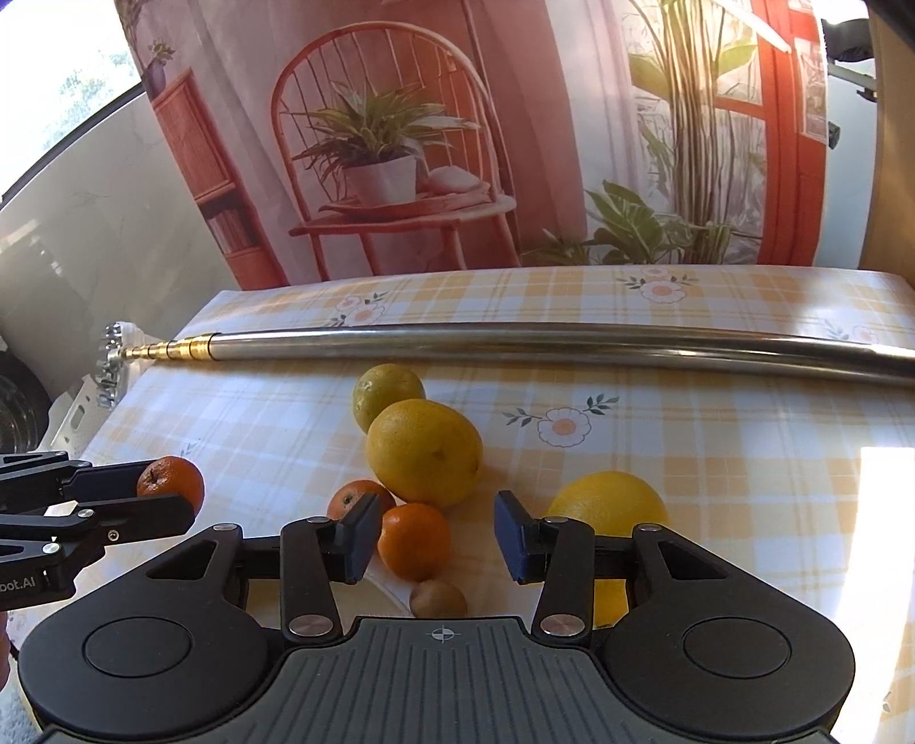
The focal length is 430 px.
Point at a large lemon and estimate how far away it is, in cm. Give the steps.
Location: (424, 450)
Opposite edges: (366, 441), (480, 462)
Apparent span = √((480 − 366)² + (462 − 441)²) = 116 px
True span ≈ 5.8 cm
Distance from the camera = focal length × true span / apparent span = 430 × 5.8 / 116 = 21.5 cm
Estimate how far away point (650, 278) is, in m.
0.329
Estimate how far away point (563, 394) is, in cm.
26.0
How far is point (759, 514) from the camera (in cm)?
16.4
